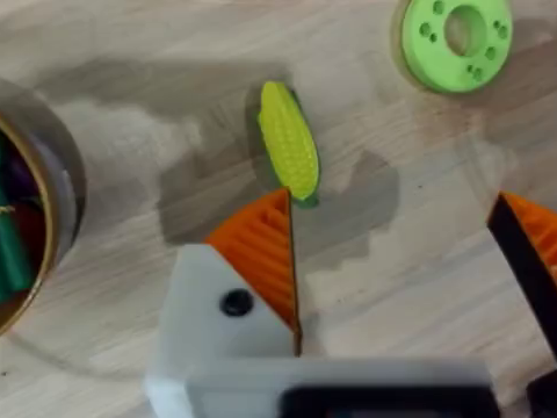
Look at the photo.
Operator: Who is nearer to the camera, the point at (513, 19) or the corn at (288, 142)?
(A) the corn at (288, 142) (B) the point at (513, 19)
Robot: (A) the corn at (288, 142)
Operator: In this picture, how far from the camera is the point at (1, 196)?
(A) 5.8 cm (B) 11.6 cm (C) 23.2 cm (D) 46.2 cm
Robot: (C) 23.2 cm
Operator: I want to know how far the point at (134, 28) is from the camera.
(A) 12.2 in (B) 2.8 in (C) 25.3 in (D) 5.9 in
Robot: (A) 12.2 in
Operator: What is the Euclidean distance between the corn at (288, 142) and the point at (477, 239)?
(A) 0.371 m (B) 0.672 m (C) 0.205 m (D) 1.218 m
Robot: (C) 0.205 m
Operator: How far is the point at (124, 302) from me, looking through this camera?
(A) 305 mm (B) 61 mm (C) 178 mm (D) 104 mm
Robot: (A) 305 mm
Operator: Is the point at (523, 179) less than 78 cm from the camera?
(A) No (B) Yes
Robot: (B) Yes
